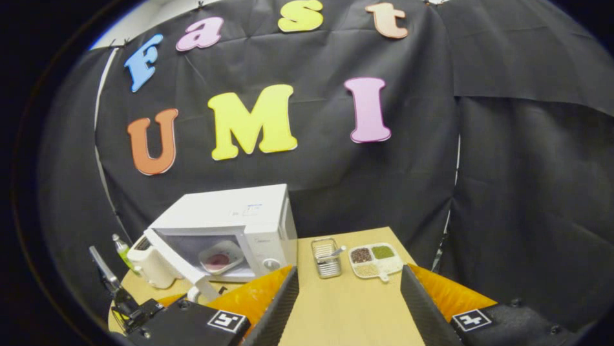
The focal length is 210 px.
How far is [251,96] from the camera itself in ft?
2.52

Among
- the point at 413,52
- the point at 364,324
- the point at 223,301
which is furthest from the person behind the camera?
the point at 413,52

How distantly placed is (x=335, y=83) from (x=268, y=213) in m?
0.61

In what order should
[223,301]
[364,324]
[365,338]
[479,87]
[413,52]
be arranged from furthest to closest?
1. [413,52]
2. [479,87]
3. [364,324]
4. [365,338]
5. [223,301]

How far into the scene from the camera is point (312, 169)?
840mm

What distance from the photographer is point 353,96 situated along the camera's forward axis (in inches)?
29.97

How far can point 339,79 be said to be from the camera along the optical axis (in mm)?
749

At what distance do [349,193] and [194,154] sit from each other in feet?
2.27

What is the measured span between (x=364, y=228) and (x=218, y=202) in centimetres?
66.5

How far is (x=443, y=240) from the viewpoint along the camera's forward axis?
0.94 m

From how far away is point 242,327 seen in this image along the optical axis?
2.41 inches

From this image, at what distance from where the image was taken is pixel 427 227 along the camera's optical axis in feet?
3.01

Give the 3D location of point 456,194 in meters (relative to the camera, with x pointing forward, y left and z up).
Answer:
(0.823, -0.741, -0.108)

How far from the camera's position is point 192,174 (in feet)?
2.57

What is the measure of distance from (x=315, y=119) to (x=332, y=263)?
600 mm

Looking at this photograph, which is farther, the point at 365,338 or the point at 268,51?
the point at 268,51

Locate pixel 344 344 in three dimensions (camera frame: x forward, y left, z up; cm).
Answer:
(30.0, -6.0, -43.3)

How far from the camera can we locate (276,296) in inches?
3.88

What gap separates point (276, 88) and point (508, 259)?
1.24m

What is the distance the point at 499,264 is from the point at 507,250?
9.4 cm

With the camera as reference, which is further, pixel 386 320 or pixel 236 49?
pixel 236 49

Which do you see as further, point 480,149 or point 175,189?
point 175,189

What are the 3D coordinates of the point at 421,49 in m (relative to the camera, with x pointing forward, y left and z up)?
(0.670, -0.480, 0.666)
